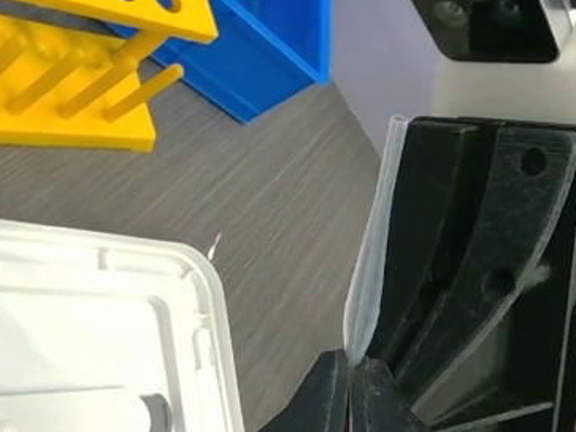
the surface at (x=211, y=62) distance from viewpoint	52.5 cm
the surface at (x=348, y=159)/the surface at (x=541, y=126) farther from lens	the surface at (x=348, y=159)
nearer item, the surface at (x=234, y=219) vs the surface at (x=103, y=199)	the surface at (x=103, y=199)
